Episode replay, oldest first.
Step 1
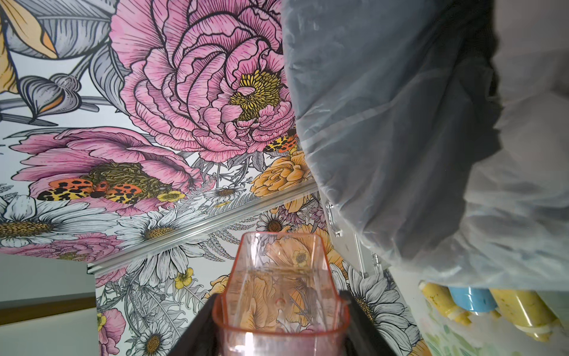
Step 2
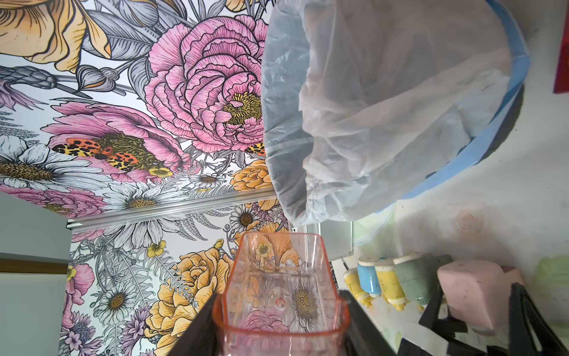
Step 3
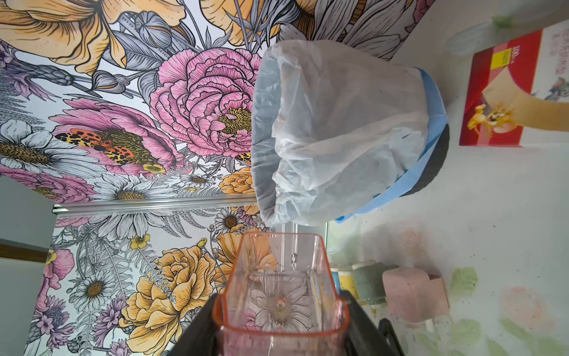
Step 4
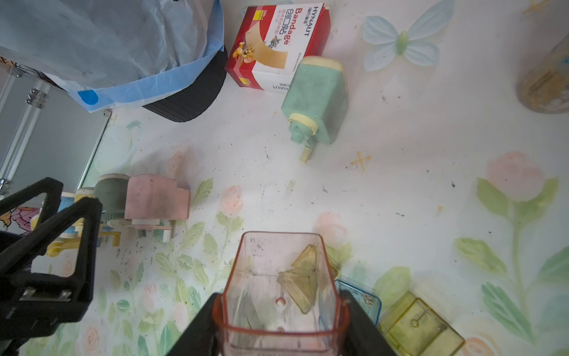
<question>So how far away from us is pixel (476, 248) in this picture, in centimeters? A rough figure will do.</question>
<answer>It's 20 cm away.</answer>
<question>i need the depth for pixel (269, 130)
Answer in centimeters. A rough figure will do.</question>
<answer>Roughly 32 cm from the viewpoint.</answer>
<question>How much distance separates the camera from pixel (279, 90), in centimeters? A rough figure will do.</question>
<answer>The depth is 31 cm.</answer>
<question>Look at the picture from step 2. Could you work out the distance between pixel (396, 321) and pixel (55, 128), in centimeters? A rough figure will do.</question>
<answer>It comes to 85 cm.</answer>
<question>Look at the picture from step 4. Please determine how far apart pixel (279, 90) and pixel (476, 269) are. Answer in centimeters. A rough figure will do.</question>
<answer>Approximately 31 cm.</answer>
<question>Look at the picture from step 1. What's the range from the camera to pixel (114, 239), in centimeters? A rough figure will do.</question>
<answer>61 cm from the camera.</answer>
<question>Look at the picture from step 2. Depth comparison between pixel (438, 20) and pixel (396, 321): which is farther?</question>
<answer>Pixel (396, 321), I'd say.</answer>
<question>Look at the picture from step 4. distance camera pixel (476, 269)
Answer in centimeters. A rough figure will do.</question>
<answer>It's about 20 cm away.</answer>
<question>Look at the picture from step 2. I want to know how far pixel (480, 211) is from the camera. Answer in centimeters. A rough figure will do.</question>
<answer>That's 29 cm.</answer>
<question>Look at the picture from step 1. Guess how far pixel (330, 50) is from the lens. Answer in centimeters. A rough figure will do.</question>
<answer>Roughly 22 cm.</answer>
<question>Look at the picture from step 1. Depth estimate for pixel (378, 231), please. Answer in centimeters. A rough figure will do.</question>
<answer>Looks like 16 cm.</answer>
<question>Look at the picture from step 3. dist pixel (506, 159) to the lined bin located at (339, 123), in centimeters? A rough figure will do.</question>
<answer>About 23 cm.</answer>
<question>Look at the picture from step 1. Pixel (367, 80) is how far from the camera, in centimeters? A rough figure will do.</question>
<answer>Somewhere near 23 cm.</answer>
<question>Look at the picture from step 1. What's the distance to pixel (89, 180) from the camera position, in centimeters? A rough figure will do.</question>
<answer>Maybe 37 cm.</answer>
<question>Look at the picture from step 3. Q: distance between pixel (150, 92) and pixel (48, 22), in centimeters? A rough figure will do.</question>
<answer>approx 15 cm</answer>
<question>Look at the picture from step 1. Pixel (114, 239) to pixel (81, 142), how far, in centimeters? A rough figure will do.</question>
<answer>Roughly 43 cm in a straight line.</answer>
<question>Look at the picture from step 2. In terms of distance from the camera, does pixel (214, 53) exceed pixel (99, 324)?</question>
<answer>Nope</answer>
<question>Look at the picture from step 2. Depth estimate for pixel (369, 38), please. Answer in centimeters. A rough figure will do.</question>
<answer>I'd estimate 14 cm.</answer>
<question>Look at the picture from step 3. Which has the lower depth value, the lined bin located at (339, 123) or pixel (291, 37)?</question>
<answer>The lined bin located at (339, 123) is in front.</answer>
